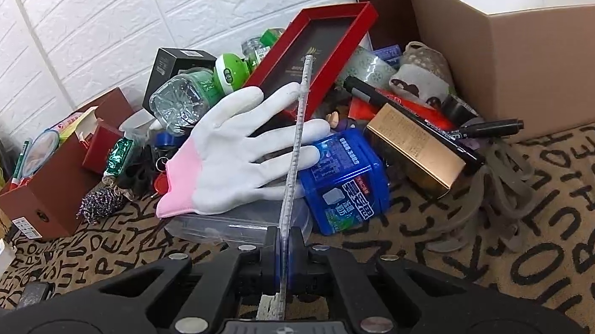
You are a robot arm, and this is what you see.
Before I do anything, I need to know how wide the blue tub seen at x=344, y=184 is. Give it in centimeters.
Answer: 5.9
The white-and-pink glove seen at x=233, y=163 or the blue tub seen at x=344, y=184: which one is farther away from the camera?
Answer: white-and-pink glove
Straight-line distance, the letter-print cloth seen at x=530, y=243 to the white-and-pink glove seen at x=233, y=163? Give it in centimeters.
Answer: 23.3
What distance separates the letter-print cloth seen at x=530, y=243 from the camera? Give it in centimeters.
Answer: 15.8
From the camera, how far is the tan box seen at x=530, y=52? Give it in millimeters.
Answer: 175
